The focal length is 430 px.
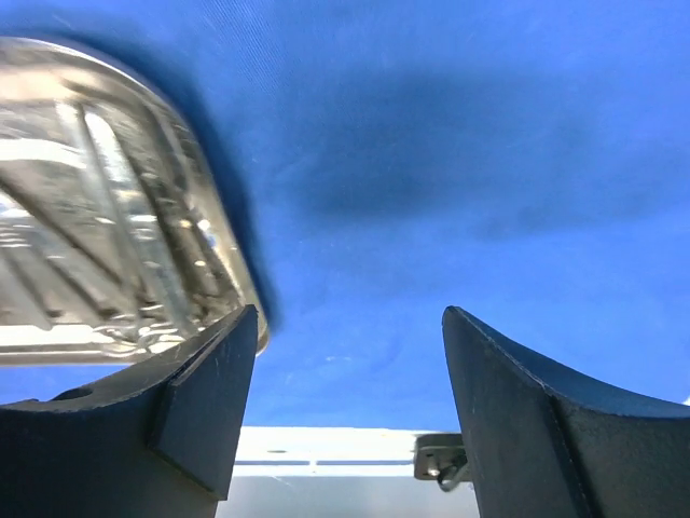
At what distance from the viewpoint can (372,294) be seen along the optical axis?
19.3 cm

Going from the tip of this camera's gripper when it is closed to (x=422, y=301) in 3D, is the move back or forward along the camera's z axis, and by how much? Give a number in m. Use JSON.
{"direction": "forward", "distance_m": 0.047}

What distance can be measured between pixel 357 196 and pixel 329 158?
1.9 cm

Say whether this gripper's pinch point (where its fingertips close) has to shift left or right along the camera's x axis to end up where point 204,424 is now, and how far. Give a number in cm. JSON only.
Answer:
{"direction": "left", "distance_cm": 3.3}

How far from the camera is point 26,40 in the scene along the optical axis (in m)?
0.113

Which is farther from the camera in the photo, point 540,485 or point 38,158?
point 38,158

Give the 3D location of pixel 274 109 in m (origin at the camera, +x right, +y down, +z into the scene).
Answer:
(-0.024, -0.048, 0.129)

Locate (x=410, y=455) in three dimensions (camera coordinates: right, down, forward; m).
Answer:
(0.045, 0.152, 0.337)

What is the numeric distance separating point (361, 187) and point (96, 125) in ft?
0.288

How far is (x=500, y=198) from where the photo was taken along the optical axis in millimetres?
152

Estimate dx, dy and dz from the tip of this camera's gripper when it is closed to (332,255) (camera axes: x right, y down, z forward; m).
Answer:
(-0.007, -0.022, 0.025)

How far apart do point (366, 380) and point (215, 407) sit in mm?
156

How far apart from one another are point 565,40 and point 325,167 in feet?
0.259

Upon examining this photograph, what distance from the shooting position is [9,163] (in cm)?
14.6

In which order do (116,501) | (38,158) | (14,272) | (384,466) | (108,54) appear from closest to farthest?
(116,501) → (108,54) → (38,158) → (14,272) → (384,466)

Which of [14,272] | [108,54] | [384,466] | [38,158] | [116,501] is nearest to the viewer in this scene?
[116,501]

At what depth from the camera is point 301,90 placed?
4.92 inches

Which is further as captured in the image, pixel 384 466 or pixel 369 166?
pixel 384 466

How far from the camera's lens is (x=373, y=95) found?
125mm

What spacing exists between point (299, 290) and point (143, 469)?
125 mm

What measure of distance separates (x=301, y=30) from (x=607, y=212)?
0.408 feet

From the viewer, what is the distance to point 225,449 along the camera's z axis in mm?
113

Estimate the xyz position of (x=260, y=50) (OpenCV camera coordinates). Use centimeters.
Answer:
(-2.6, -6.0, 11.8)

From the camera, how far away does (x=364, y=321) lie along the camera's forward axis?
8.21 inches

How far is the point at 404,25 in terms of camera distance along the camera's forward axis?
11.3cm

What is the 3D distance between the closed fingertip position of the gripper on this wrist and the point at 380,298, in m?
0.048
